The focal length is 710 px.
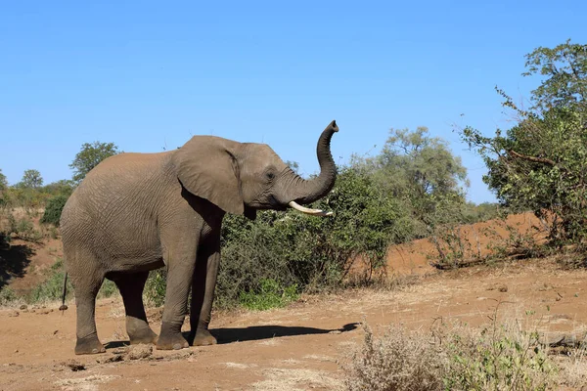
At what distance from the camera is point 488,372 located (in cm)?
576

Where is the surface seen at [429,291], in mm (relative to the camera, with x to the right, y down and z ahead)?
(2691, 1900, 14023)

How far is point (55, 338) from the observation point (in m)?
12.3

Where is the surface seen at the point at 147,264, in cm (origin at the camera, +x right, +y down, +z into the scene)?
(-199, 94, 967)

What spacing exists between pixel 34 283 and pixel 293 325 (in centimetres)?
2695

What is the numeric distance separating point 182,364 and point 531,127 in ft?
38.0

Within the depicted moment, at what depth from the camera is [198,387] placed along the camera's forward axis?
6.62 m

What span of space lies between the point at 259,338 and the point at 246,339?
21cm

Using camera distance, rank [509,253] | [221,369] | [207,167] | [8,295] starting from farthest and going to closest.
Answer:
[8,295], [509,253], [207,167], [221,369]

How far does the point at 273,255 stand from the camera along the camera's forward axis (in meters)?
14.3

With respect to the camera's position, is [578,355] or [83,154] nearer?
[578,355]

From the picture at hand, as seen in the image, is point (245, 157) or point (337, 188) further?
point (337, 188)

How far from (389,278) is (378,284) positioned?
2.94 ft

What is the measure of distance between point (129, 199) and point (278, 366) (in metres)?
3.33

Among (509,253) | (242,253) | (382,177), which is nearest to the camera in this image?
(242,253)

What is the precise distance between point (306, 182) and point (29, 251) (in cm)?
3307

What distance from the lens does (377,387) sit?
237 inches

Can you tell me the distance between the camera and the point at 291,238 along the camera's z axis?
14352 mm

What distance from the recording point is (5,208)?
43562mm

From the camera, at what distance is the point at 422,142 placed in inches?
1674

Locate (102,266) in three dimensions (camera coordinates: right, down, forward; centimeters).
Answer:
(-263, 98, 979)

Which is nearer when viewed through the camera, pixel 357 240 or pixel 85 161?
pixel 357 240

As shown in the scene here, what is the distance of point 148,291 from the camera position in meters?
15.2
